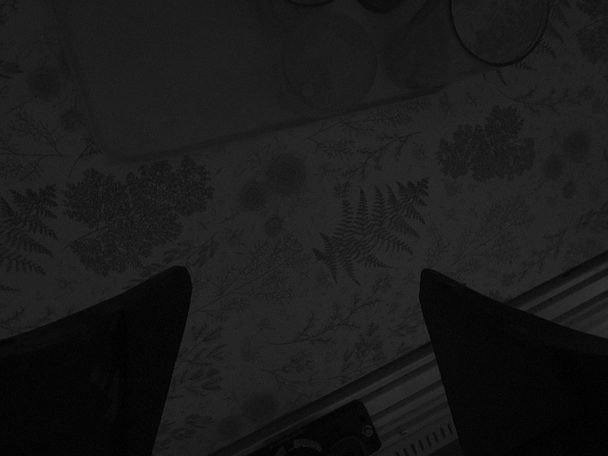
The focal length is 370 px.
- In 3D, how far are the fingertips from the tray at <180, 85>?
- About 292 millimeters
